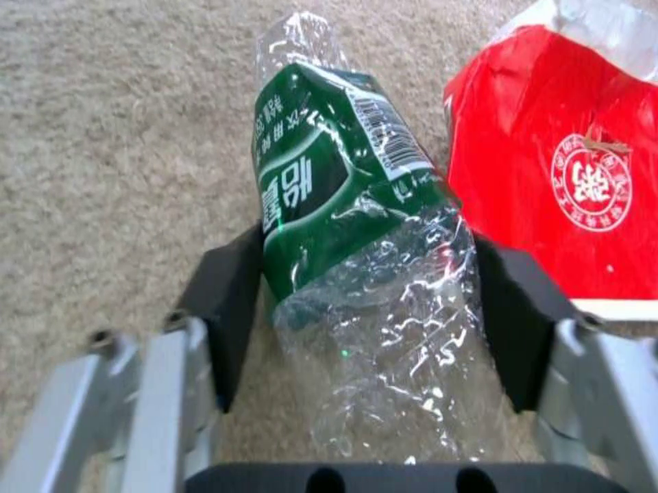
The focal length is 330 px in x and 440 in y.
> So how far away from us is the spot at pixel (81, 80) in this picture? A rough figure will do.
Approx. 16 cm
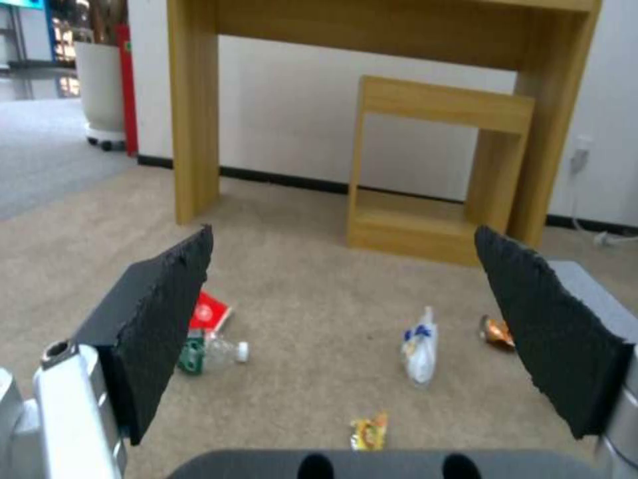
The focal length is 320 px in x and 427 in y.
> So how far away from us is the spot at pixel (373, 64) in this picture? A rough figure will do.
Approx. 165 cm
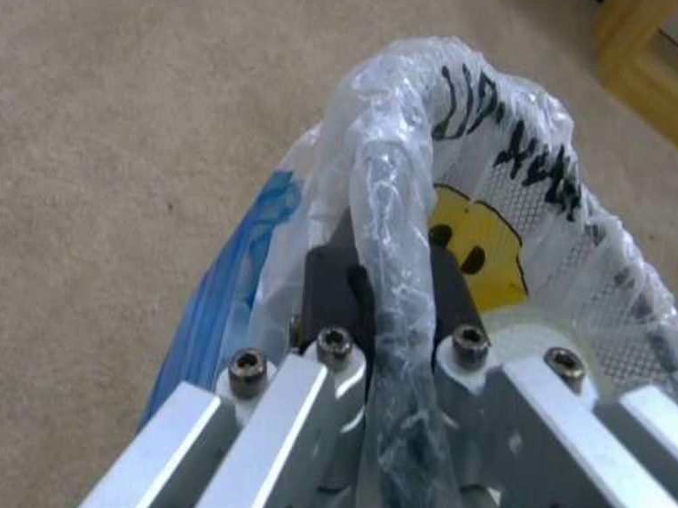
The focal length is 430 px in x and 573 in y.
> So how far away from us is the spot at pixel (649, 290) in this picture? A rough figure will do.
Approx. 20 cm
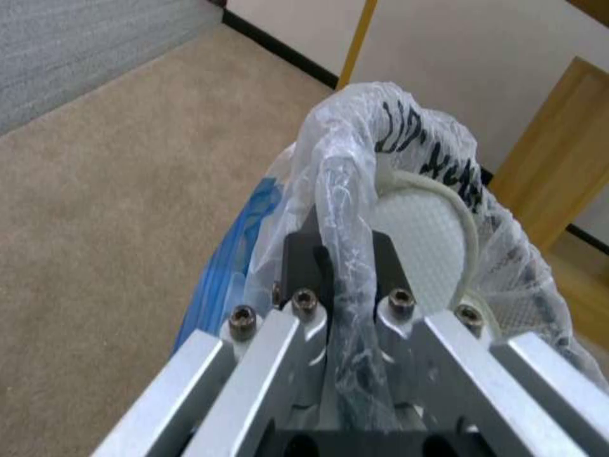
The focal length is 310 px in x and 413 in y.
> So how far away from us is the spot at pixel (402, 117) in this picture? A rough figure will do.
Approx. 15 cm
